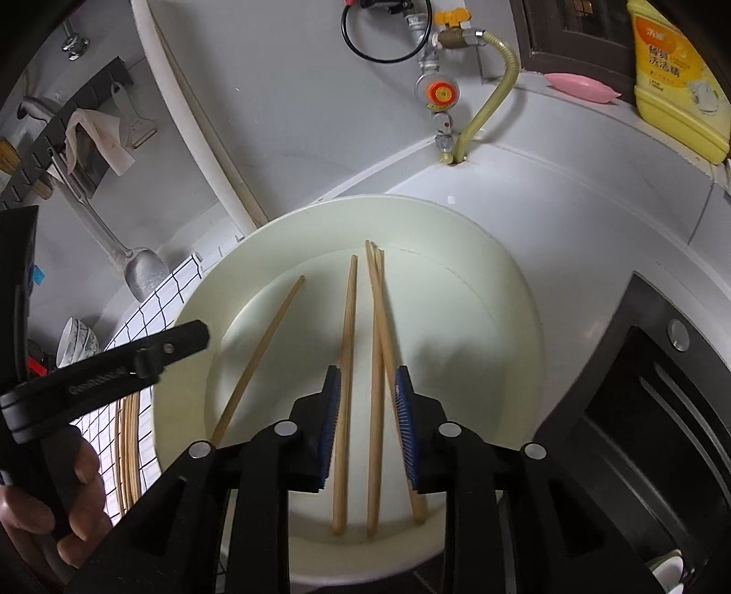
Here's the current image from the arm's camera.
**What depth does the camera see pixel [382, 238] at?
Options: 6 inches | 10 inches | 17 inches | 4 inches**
10 inches

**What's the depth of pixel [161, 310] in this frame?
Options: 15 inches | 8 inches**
15 inches

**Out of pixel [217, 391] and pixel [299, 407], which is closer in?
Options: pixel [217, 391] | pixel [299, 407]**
pixel [299, 407]

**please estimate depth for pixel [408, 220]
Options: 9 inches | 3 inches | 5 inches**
9 inches

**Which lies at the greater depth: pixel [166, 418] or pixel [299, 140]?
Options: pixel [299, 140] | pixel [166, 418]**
pixel [299, 140]

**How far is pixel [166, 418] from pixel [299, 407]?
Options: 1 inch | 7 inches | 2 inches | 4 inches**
7 inches

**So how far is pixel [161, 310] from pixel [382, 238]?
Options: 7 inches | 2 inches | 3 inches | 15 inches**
15 inches

